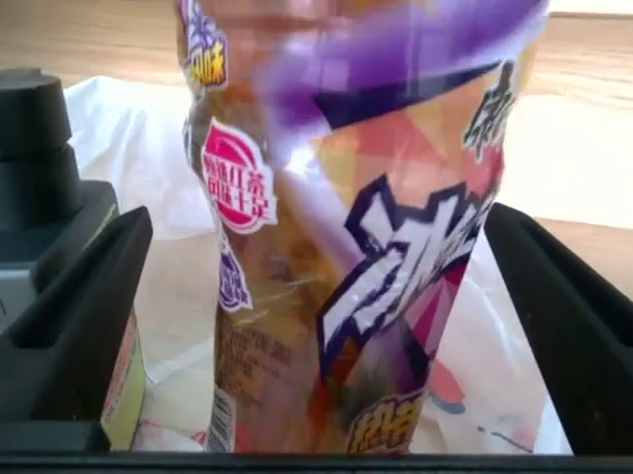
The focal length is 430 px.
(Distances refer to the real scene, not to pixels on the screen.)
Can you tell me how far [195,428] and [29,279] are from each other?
94 mm

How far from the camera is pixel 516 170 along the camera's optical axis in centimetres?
36.3

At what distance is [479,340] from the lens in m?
0.169

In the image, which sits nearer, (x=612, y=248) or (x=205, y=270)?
(x=205, y=270)

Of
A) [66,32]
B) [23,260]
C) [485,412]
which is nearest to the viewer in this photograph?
[23,260]

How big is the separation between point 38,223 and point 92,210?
0.017 metres

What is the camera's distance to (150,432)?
0.162 metres

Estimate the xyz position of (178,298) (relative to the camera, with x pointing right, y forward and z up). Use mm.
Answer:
(-70, 214, -31)

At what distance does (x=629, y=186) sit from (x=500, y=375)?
0.906ft

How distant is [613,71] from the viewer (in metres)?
0.316

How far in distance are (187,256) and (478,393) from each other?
0.153 meters

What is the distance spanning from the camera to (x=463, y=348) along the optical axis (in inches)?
6.77

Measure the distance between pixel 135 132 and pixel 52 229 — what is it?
0.104 m

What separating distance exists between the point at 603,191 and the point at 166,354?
0.350m

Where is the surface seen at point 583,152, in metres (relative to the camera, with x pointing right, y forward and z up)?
(0.206, 0.345, 0.066)

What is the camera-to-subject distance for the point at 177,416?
16.7 cm

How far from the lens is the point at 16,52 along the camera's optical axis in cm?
39.5

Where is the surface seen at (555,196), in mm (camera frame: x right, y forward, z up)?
(196, 365, 33)

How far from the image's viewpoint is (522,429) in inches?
5.92

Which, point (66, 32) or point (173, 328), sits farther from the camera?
point (66, 32)

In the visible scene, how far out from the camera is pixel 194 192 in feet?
0.753

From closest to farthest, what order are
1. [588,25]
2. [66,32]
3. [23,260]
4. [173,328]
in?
[23,260] → [173,328] → [588,25] → [66,32]
